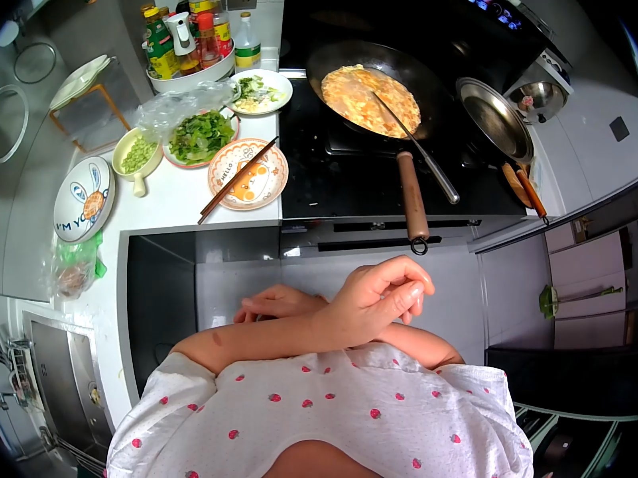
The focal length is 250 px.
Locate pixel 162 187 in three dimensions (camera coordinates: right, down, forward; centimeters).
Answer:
(-38.3, -12.6, 50.3)

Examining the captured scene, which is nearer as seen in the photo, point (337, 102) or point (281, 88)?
point (337, 102)

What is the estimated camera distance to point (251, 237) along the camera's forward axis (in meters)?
1.188

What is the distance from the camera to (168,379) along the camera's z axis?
0.168 meters

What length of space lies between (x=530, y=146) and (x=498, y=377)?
745mm

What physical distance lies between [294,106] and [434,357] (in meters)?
0.647

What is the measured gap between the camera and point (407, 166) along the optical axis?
0.371 metres

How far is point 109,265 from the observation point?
415 millimetres

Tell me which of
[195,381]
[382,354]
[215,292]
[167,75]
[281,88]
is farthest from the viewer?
[215,292]

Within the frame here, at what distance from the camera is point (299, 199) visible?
53.1 centimetres

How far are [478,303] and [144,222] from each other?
1821 millimetres

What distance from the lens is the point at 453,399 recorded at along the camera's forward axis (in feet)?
0.562

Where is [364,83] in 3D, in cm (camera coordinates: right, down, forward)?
(11.8, -39.9, 53.0)

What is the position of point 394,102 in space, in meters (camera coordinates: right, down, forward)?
(0.191, -0.343, 0.526)

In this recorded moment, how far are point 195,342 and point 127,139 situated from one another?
1.851 feet

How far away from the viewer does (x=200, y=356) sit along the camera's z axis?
0.234 m

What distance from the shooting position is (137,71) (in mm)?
394

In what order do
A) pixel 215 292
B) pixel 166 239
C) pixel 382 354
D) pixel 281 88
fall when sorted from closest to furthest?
pixel 382 354 < pixel 281 88 < pixel 166 239 < pixel 215 292

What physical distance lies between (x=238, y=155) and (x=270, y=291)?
0.356 meters

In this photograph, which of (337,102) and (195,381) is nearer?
(195,381)

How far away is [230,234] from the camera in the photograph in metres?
1.145

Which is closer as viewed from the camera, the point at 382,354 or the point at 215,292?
the point at 382,354

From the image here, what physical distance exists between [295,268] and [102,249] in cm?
90.1
